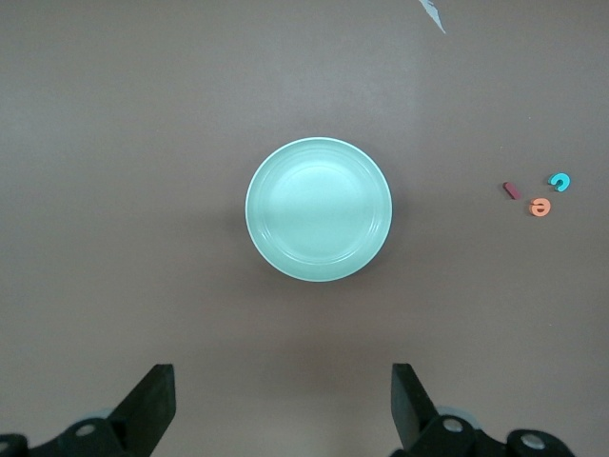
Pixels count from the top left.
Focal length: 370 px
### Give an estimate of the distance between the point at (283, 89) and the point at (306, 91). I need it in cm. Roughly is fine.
around 3 centimetres

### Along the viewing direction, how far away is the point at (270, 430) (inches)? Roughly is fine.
around 24 inches

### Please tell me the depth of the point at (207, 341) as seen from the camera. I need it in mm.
around 571 millimetres

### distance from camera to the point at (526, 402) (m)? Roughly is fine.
around 0.57 metres

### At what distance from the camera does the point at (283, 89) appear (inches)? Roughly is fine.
around 19 inches

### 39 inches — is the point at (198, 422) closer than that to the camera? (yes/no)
yes

